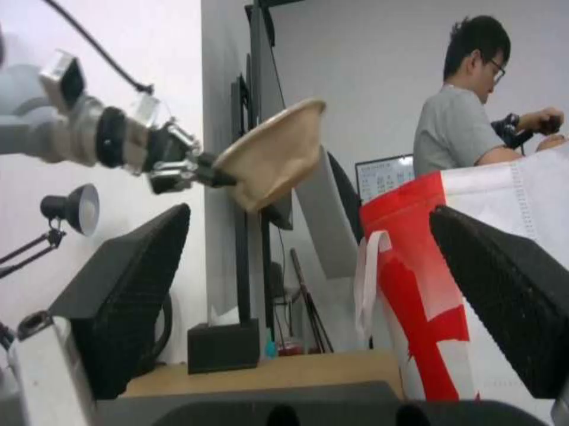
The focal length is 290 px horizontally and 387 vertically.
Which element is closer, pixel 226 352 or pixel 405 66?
pixel 226 352

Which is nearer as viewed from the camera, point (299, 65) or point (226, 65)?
point (226, 65)

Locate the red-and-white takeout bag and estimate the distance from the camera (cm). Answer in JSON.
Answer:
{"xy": [427, 296], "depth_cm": 34.1}

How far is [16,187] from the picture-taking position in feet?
3.759

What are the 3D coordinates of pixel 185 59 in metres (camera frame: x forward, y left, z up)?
(1.103, 0.397, 0.444)

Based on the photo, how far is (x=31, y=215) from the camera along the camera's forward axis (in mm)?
1119

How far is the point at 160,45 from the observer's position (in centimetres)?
112.4

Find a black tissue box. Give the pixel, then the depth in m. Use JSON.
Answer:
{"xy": [223, 346], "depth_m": 0.833}

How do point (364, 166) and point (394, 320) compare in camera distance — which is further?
point (364, 166)

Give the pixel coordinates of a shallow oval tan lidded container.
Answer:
(272, 154)

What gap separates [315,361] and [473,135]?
2.530 feet

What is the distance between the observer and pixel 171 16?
113.1cm

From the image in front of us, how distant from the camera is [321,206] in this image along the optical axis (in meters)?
2.023

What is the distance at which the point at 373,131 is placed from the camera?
3429mm

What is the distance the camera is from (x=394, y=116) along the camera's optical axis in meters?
3.405

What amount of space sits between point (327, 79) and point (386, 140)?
0.941 metres

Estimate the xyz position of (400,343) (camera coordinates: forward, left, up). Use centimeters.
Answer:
(37.7, -14.9, -13.1)

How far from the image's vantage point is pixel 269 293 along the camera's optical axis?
5.153 feet

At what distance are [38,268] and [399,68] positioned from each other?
11.954ft

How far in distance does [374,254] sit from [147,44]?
1.143 metres
